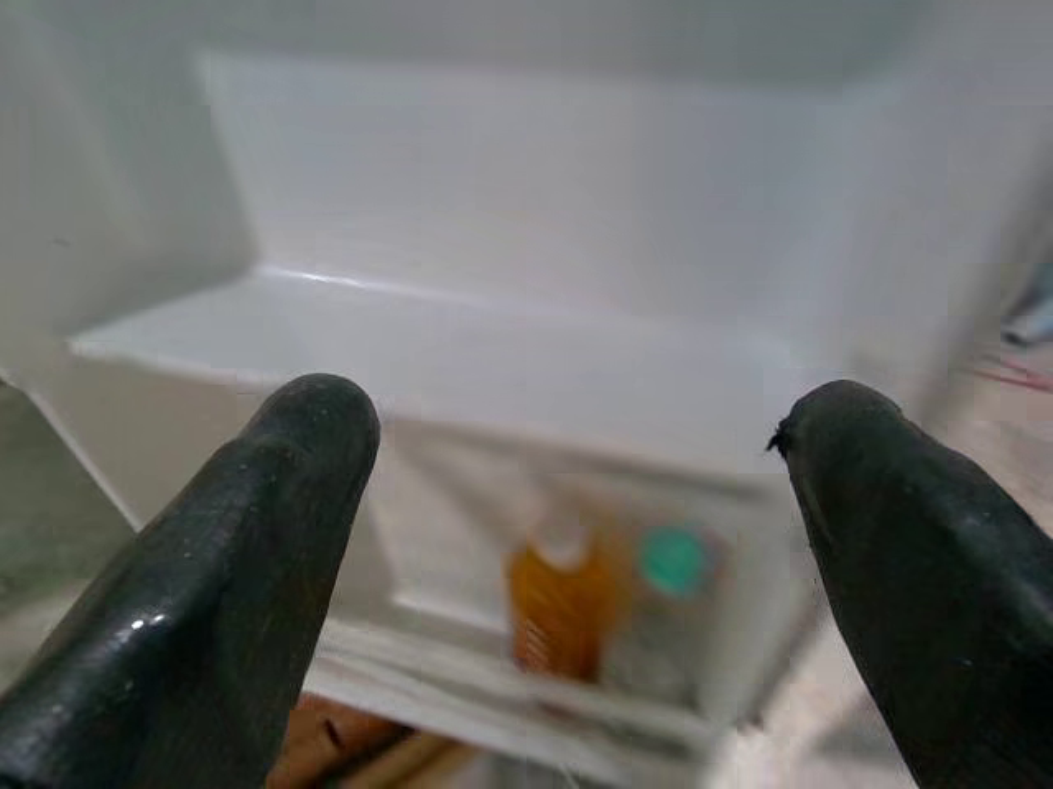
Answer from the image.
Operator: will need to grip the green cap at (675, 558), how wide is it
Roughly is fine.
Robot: A gripper closing on the green cap at (675, 558) needs an opening of about 4 centimeters.
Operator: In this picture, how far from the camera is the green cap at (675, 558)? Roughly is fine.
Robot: Relative to the camera, the green cap at (675, 558) sits at a depth of 31 centimeters.
